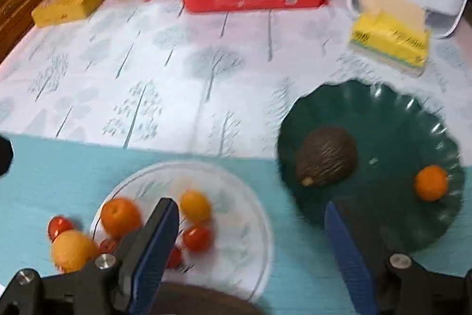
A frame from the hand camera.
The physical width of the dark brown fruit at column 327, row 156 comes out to 7 cm.
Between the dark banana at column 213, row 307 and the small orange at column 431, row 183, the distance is 25 cm.
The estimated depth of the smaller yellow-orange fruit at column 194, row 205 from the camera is 28 cm.
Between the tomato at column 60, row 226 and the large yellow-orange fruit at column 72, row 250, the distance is 5 cm.
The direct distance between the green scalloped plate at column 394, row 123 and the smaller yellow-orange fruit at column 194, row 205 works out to 27 cm.
